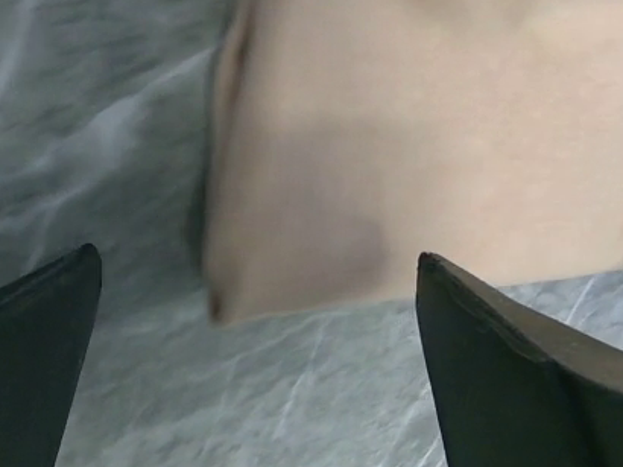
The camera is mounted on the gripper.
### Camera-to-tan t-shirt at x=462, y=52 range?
17.4 cm.

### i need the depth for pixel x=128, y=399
17.6 cm.

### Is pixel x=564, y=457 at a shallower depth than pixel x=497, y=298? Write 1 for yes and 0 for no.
1

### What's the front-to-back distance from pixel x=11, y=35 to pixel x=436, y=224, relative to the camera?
7.8 cm.

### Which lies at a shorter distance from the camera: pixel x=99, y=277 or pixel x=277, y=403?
Pixel x=99, y=277.

